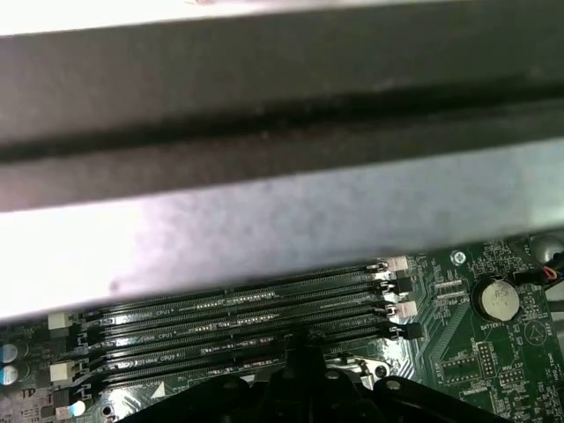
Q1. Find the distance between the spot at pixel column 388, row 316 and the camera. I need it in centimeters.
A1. 16.4 cm

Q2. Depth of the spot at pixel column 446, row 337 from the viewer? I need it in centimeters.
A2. 17.4 cm

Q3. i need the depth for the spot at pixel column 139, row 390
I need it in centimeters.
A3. 15.7 cm

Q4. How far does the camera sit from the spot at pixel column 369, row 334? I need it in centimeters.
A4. 16.9 cm

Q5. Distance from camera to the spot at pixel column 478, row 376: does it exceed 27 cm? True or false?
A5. False

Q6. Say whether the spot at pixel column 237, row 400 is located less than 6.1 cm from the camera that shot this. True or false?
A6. False

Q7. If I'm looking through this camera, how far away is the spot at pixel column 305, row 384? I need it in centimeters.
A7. 10.3 cm

